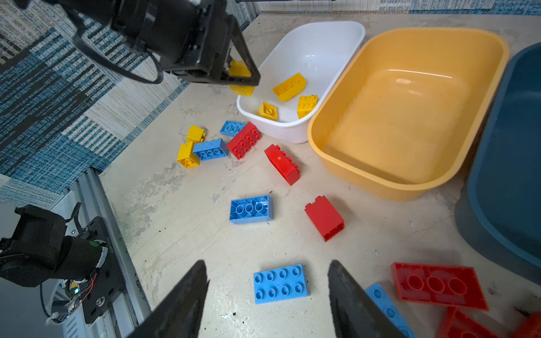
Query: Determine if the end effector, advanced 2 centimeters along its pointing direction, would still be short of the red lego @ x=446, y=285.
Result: Yes.
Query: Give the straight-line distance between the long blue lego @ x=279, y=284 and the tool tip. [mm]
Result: Close to 158 millimeters.
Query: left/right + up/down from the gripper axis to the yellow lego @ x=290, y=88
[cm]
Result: You'd move 4.4 centimeters right and 5.0 centimeters up.
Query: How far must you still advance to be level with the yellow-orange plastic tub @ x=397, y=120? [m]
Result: Close to 0.232 meters.
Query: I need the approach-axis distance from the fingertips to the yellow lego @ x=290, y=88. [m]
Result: Approx. 0.350 meters.
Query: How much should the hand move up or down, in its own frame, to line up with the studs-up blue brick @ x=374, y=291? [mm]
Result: It's 109 millimeters down.
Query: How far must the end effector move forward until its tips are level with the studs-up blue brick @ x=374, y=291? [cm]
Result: About 6.2 centimeters, forward only.
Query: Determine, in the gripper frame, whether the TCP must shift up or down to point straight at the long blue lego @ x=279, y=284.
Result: Move the gripper down.
